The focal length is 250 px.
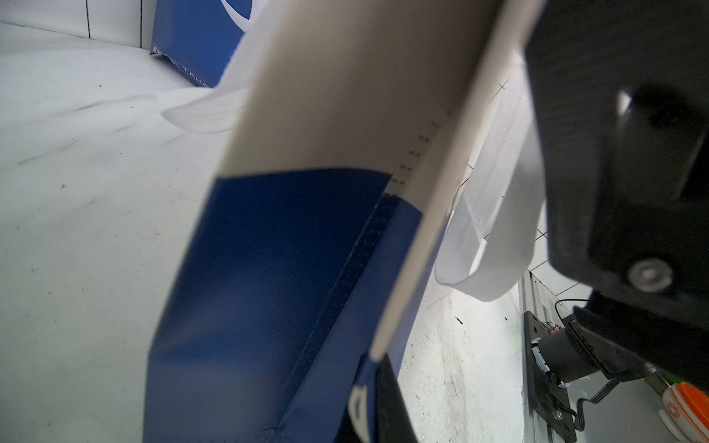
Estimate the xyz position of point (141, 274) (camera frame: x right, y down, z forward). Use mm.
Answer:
(-168, 36, 184)

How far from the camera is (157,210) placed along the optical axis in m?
0.22

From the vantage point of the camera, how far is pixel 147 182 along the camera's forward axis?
0.23 meters

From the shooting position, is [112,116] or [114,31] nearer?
[112,116]

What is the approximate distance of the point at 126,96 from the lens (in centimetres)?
28.1

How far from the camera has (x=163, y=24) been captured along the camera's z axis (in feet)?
1.06

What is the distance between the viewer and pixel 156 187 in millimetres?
233

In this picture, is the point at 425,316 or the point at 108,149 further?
the point at 425,316

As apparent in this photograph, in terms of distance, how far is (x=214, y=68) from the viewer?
0.34 metres

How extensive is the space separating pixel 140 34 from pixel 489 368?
0.68m

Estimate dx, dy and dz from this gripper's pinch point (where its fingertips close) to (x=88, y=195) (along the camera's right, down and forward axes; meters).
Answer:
(-0.222, -0.071, 0.102)

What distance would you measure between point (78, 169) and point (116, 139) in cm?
4.9

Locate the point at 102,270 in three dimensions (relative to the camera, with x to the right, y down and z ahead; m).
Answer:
(-0.185, 0.031, 0.173)

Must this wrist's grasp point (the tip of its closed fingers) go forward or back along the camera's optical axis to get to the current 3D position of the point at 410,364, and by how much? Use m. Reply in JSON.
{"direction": "forward", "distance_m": 0.171}

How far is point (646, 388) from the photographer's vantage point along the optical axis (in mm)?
585

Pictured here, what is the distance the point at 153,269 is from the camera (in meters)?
0.19

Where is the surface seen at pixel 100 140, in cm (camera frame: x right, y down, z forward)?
(-24.9, -7.2, 23.1)

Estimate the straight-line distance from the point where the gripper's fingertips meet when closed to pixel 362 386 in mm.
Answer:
22

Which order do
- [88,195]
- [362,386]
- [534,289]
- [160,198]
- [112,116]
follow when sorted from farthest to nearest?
[534,289], [112,116], [160,198], [88,195], [362,386]

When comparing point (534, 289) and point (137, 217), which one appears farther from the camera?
point (534, 289)

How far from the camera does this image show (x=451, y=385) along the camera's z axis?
279mm

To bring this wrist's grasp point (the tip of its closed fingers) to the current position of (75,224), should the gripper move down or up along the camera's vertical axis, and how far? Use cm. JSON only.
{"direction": "up", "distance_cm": 5.0}

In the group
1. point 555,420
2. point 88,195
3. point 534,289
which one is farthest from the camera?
point 534,289

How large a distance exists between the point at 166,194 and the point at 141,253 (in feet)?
0.21

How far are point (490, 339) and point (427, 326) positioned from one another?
130mm

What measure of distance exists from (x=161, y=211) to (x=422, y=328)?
11.77 inches

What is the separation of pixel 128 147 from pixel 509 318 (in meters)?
0.57
